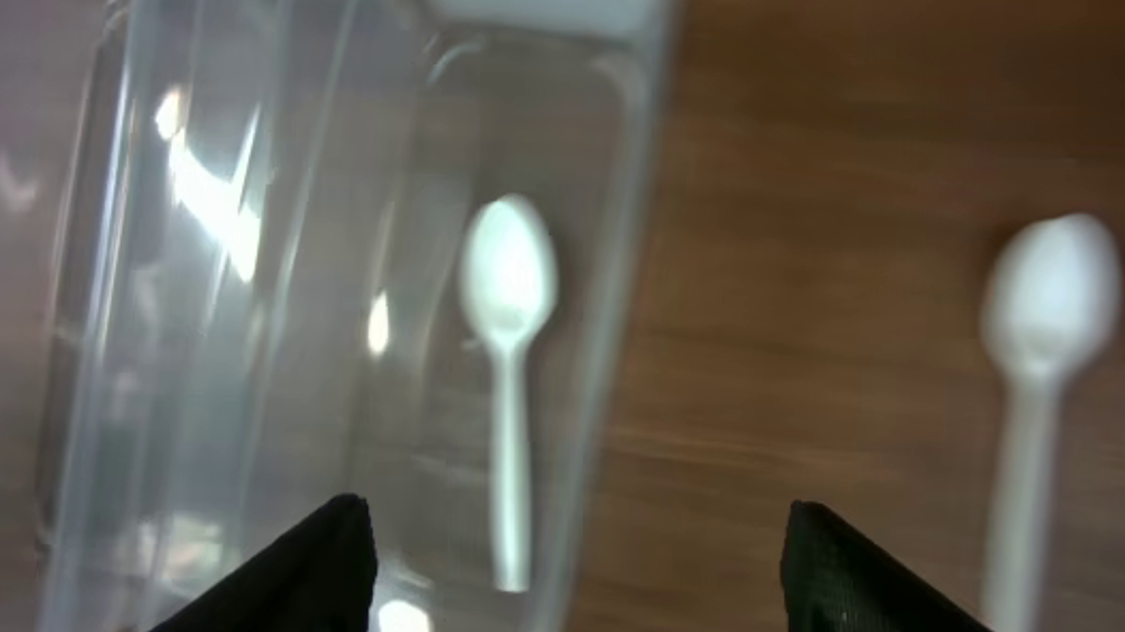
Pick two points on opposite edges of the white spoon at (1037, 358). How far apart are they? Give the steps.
Real size ≈ 13.7 cm
Edges: (987, 553), (1075, 215)
Apparent size = sqrt((1075 - 987)^2 + (553 - 215)^2) = 349 px
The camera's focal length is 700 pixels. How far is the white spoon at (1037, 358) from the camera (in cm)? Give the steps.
Depth = focal length * real size / apparent size = 700 * 13.7 / 349 = 27.5 cm
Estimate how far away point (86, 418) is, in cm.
33.7
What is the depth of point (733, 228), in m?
0.298
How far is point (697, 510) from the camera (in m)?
0.289
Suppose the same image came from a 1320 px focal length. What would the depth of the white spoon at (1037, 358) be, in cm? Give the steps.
Depth = focal length * real size / apparent size = 1320 * 13.7 / 349 = 51.8 cm
